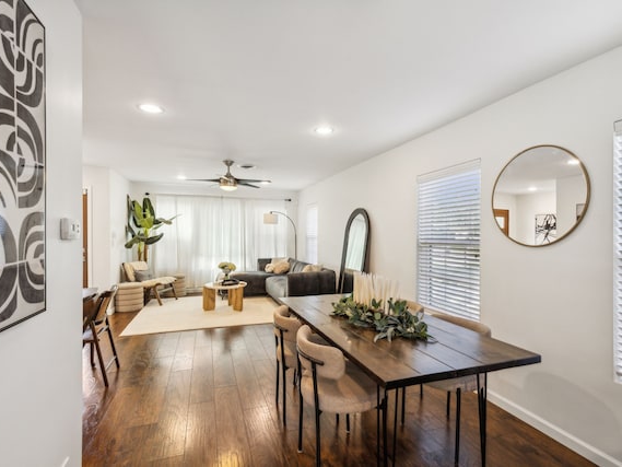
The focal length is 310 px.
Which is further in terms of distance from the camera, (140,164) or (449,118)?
(140,164)

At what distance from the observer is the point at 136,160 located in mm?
4877

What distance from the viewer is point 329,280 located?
542 centimetres

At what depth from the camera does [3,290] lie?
0.97 meters

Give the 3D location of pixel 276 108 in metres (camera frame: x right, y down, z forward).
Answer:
(-0.31, -1.12, 2.82)

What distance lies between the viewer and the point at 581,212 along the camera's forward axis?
2.02 m

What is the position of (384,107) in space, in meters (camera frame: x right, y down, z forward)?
(0.64, -1.10, 2.75)

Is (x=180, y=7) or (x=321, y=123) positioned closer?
(x=180, y=7)

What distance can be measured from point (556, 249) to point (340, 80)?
76.6 inches

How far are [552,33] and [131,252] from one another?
7759mm

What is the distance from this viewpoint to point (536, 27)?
1.67 metres

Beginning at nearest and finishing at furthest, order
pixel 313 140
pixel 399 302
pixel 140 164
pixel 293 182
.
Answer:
1. pixel 399 302
2. pixel 313 140
3. pixel 140 164
4. pixel 293 182

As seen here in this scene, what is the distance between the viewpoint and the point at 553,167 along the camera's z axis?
2191 millimetres

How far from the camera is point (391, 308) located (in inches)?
82.5

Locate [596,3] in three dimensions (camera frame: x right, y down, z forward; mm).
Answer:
(1372, -1103, 1488)

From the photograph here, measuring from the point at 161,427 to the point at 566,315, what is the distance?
292 cm

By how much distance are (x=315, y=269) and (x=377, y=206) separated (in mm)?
1952

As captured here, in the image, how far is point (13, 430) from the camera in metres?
1.06

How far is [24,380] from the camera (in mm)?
1132

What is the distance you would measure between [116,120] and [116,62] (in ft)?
4.13

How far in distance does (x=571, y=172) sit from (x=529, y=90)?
0.71 m

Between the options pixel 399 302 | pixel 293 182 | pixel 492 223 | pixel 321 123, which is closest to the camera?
pixel 399 302

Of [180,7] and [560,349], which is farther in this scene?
[560,349]
